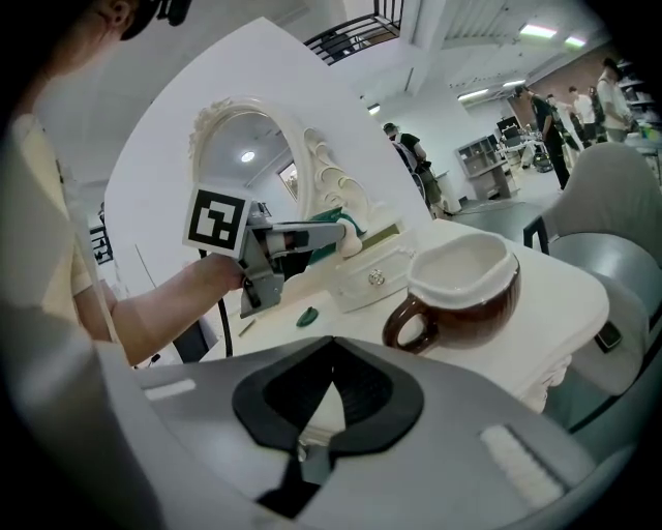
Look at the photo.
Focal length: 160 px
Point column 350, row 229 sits 22 cm from the camera.
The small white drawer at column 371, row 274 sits 22 cm from the camera.
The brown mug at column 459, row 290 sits 8 cm from the camera.
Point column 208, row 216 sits 13 cm from the camera.
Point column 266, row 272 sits 17 cm from the camera.
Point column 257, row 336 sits 39 cm from the camera.
